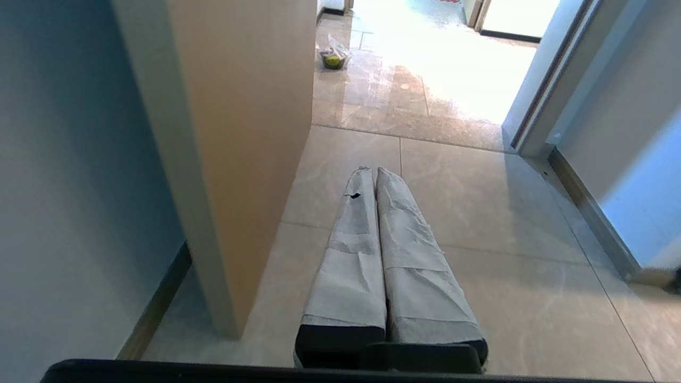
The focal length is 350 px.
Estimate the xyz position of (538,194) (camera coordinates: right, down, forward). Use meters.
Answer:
(0.768, -0.013, 1.337)

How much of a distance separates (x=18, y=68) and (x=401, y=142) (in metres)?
1.283

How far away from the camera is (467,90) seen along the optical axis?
200.2 centimetres

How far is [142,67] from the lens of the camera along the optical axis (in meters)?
0.373

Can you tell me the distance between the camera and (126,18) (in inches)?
13.47

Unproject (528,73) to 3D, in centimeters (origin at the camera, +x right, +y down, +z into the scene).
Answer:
(83.1, -55.0, 152.0)

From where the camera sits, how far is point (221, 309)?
0.699m

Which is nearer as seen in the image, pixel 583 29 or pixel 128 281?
pixel 128 281

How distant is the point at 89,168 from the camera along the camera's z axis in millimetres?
549

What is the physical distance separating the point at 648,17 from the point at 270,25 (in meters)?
1.233

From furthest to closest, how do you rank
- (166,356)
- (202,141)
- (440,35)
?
(440,35) → (166,356) → (202,141)

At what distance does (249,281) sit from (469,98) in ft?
5.355

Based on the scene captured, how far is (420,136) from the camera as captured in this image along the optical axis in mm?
1564

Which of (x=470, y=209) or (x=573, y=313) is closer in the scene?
(x=573, y=313)

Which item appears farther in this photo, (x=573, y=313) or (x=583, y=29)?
(x=583, y=29)

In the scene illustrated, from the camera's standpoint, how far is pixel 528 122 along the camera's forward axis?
57.68 inches

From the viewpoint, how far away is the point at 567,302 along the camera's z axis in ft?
3.207

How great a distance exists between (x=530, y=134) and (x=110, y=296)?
155.8 centimetres

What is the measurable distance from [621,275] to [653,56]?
2.267 ft

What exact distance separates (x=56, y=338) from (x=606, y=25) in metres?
1.694

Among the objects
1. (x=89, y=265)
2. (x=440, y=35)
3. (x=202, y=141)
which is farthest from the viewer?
(x=440, y=35)

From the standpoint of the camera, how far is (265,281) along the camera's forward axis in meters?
0.929

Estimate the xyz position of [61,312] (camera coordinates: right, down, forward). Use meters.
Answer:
(-0.429, 0.177, 0.532)
